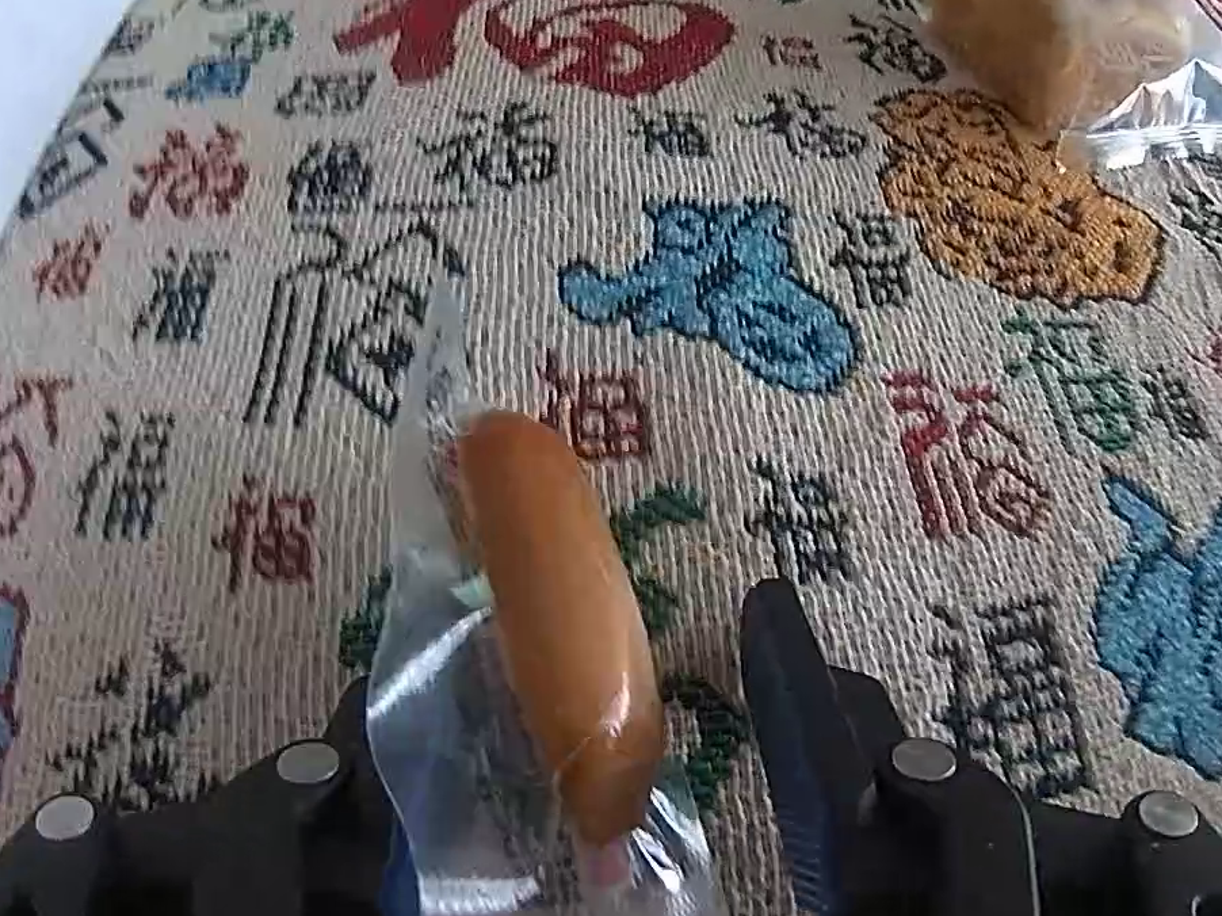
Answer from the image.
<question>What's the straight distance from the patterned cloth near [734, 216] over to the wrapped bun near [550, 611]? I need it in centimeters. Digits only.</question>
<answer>12.1</answer>
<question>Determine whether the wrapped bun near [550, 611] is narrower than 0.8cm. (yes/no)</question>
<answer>No</answer>
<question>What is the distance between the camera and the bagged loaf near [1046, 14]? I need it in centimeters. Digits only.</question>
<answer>19.6</answer>
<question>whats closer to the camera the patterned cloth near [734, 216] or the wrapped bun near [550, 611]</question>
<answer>wrapped bun</answer>
